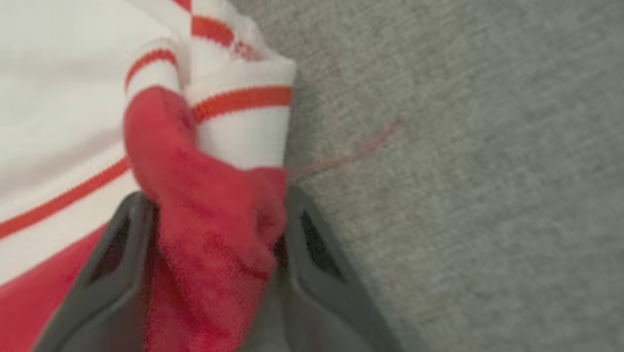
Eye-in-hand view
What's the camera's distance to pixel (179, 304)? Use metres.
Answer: Roughly 0.098 m.
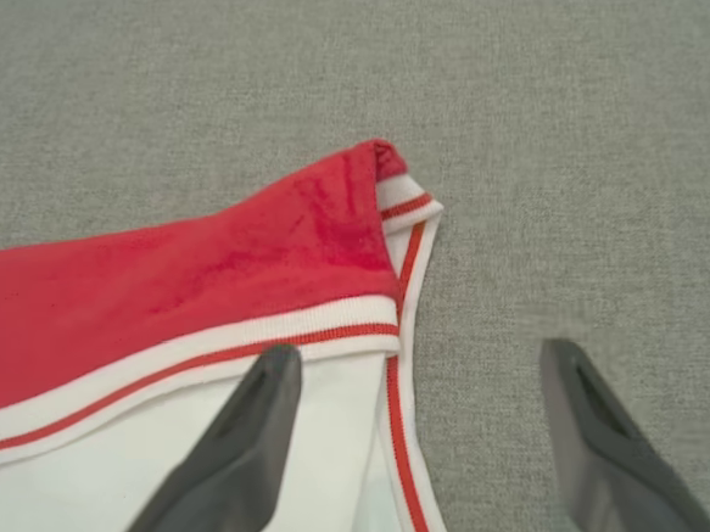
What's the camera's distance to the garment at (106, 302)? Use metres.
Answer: Roughly 0.191 m.
